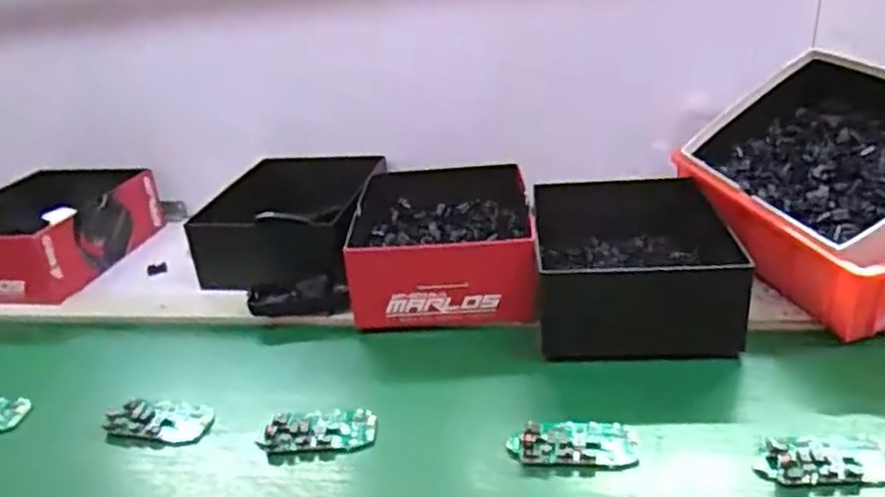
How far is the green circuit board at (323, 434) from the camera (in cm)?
58.7
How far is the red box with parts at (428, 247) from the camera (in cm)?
80.8
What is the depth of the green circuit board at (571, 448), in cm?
54.6
